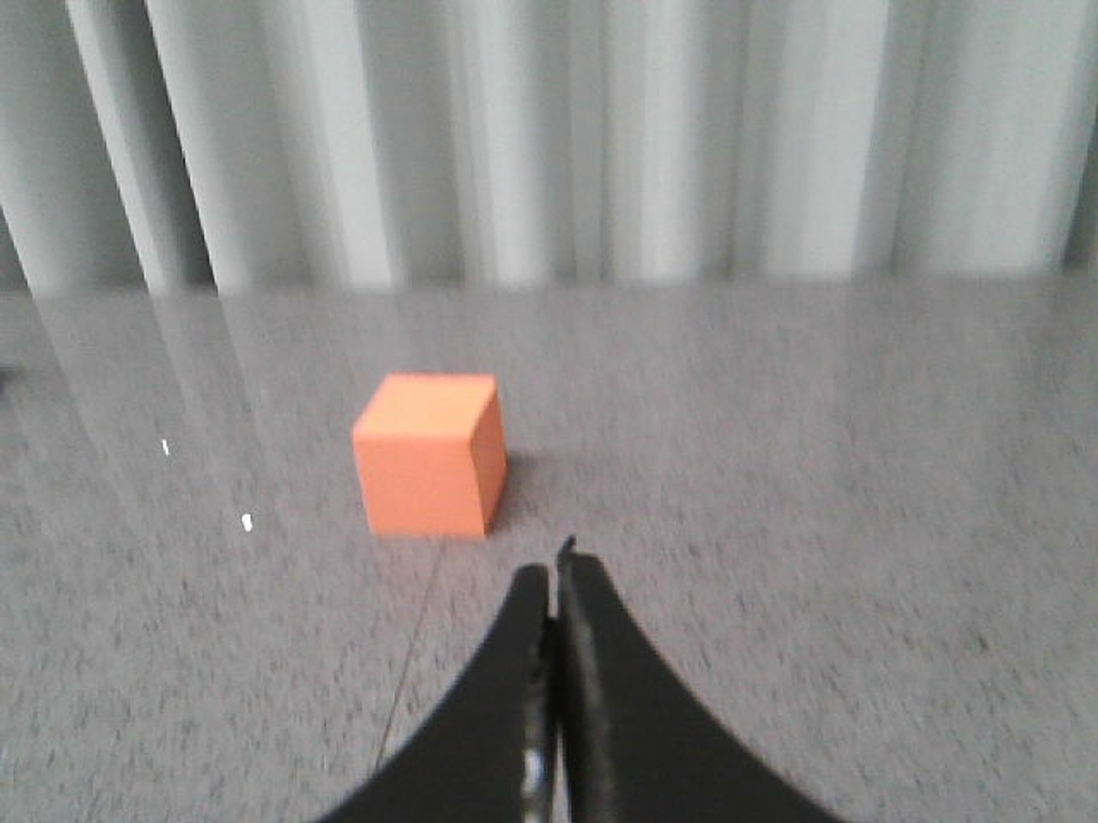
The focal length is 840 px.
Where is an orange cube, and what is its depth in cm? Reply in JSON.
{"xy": [428, 453], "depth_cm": 40.7}
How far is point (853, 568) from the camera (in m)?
0.394
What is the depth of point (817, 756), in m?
0.310
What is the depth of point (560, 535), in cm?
42.7
